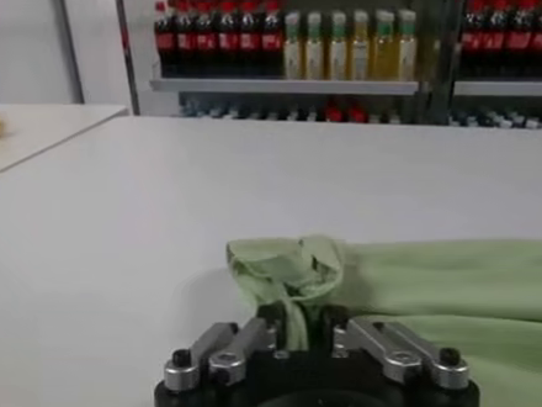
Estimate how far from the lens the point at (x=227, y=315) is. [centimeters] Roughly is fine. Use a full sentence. The camera is separated from the point at (x=227, y=315) by 25 cm.
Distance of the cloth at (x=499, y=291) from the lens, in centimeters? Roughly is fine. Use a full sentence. Relative to the camera, the cloth at (x=499, y=291) sits at a depth of 25 cm.
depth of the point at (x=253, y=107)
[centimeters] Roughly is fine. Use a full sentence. In this image, the depth of the point at (x=253, y=107) is roughly 163 cm.
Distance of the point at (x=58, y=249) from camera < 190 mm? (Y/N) N
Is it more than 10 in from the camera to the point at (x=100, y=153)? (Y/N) Y
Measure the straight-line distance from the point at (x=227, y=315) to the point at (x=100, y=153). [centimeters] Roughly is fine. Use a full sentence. The segment joining the point at (x=227, y=315) and the point at (x=100, y=153) has a length of 32 cm.
